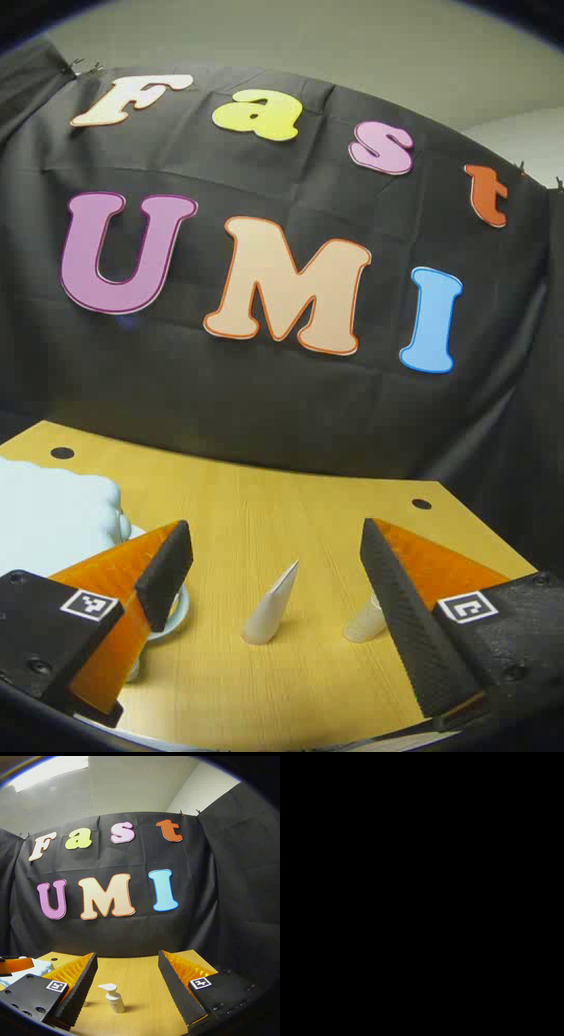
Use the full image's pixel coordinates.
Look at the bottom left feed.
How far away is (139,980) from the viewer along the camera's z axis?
0.51 metres

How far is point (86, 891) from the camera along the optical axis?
82.5 centimetres

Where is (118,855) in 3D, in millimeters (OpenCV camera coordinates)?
(-156, -354, 900)

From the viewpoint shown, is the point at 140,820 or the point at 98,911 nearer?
the point at 98,911

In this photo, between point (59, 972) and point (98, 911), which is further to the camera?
point (98, 911)

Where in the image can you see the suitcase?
(40, 968)

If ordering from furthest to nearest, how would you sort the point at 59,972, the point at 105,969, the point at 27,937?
the point at 27,937, the point at 105,969, the point at 59,972

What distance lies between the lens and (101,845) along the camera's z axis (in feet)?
3.00

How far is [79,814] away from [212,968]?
2709mm

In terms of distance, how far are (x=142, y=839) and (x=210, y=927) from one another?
953mm

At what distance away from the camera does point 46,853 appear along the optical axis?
854 millimetres

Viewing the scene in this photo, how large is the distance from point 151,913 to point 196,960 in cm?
46.7

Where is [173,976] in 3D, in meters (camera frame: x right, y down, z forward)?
(0.035, 0.087, 0.094)

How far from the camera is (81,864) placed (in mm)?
864

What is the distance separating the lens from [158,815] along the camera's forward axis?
3.305ft

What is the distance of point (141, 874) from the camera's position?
34.50 inches

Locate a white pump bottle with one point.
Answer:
[114,999]

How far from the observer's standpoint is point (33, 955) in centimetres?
70.1

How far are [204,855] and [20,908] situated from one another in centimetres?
171.3
